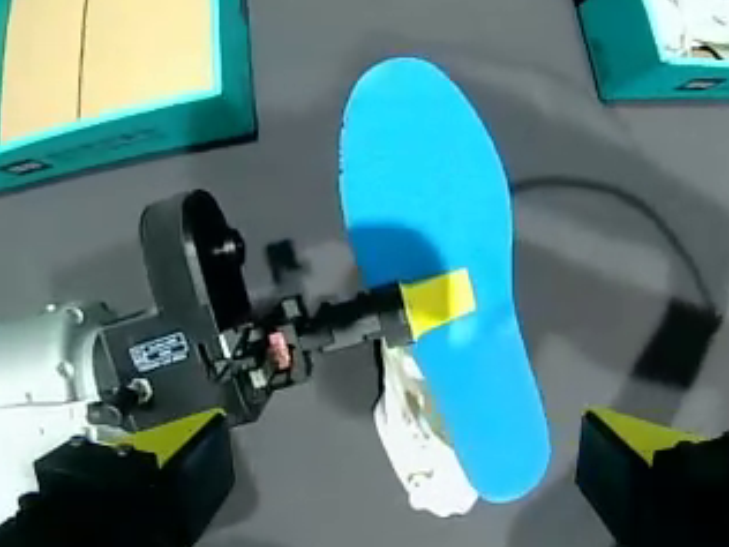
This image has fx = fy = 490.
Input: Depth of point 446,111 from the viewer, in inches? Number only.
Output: 9.9
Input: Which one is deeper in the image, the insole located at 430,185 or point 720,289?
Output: point 720,289
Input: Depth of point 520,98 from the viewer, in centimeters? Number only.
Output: 50.5
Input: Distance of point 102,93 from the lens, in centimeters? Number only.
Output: 49.8
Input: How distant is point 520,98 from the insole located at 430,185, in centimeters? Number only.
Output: 33.1
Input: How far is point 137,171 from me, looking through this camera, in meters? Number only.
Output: 0.510
